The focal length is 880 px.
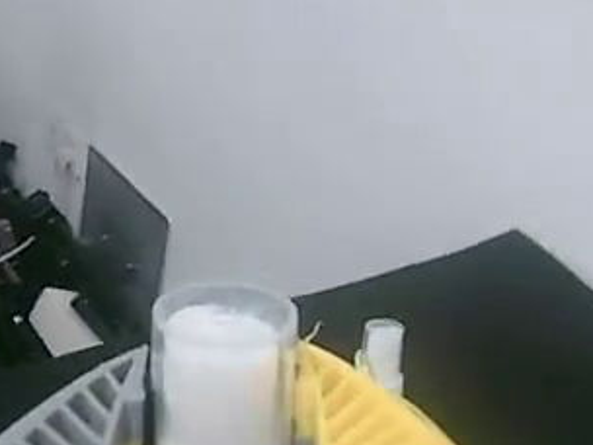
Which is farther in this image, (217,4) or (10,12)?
(10,12)

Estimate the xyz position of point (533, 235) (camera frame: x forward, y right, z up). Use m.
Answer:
(0.832, 0.220, -0.012)

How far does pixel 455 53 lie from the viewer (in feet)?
2.869

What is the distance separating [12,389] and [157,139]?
36.02 inches

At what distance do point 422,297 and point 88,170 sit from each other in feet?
3.441

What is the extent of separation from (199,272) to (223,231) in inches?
4.26

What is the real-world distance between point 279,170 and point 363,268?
0.195 meters

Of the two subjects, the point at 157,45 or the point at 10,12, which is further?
the point at 10,12

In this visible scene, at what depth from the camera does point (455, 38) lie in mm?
871

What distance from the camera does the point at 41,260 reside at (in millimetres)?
1694

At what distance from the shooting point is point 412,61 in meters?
0.926

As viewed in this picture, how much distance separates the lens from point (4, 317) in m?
1.563

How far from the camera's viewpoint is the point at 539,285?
31.21 inches

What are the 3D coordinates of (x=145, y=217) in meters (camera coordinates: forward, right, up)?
(1.466, -0.252, 0.008)

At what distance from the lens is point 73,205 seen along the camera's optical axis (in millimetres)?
1748

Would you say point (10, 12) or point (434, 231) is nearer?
point (434, 231)

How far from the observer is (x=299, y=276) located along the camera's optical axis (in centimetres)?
114.6

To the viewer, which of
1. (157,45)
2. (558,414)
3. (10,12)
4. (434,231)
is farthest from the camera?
(10,12)

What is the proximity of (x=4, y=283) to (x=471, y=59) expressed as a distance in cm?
110.2

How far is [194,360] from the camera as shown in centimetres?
12.0

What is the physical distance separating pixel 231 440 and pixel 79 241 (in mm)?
1637

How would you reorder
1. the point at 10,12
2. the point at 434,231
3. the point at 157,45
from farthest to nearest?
the point at 10,12
the point at 157,45
the point at 434,231

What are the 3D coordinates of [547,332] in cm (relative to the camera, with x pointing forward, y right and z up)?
(72.7, 20.3, -8.9)
